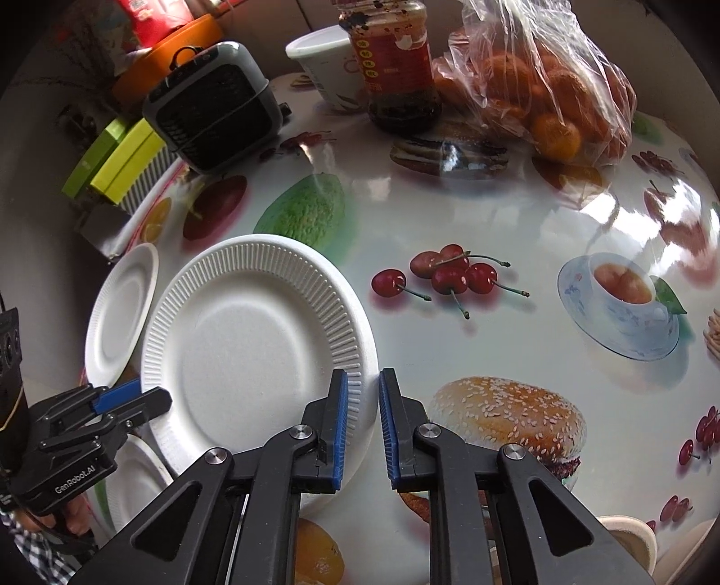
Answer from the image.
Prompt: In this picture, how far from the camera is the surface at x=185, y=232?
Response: 0.235 metres.

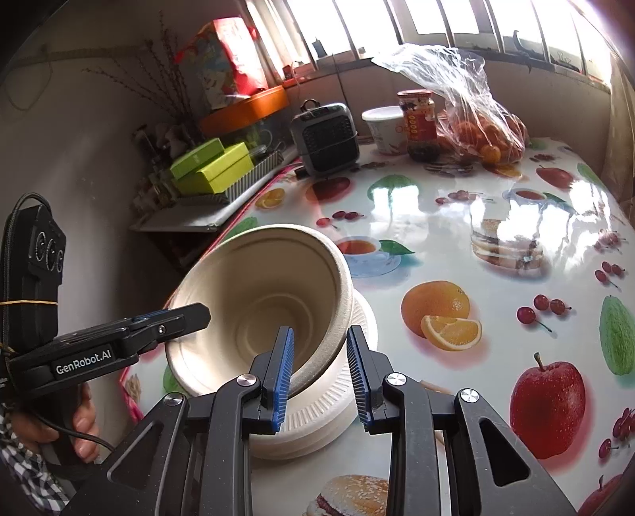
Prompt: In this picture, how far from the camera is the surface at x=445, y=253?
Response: 0.236 metres.

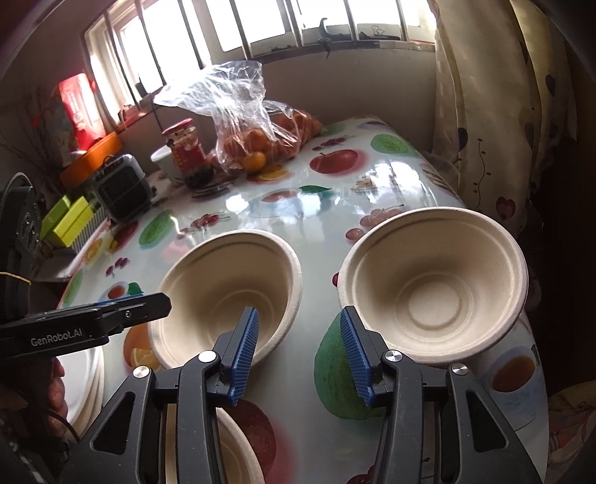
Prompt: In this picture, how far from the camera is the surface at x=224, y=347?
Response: 0.083 metres.

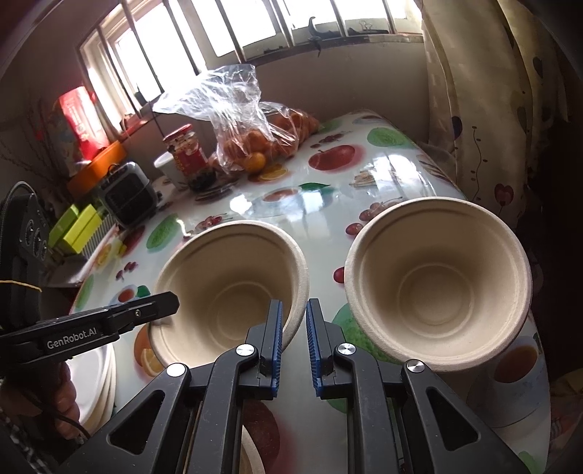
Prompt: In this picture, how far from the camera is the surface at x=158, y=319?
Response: 0.143 metres.

